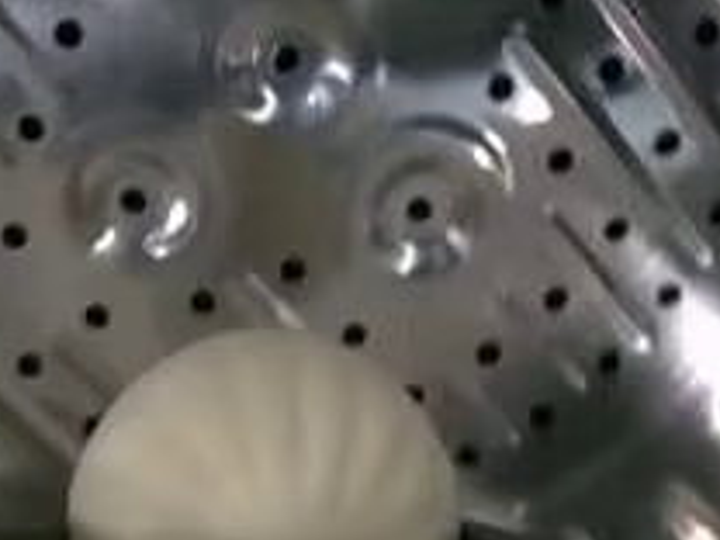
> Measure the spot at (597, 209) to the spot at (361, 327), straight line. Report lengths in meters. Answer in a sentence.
The straight-line distance between the spot at (597, 209) and the spot at (361, 327) is 0.068 meters.
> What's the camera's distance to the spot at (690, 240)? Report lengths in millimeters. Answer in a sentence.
The estimated depth of the spot at (690, 240) from the camera is 308 millimeters.
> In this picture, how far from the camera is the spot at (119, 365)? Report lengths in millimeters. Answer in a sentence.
From where the picture was taken, the spot at (119, 365) is about 295 millimeters away.
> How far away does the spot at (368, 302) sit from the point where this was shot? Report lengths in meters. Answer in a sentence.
The spot at (368, 302) lies at roughly 0.300 meters from the camera.
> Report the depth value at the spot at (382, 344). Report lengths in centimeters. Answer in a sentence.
The camera sees the spot at (382, 344) at a depth of 30.6 centimeters.
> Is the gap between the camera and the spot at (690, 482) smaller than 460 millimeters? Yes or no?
Yes
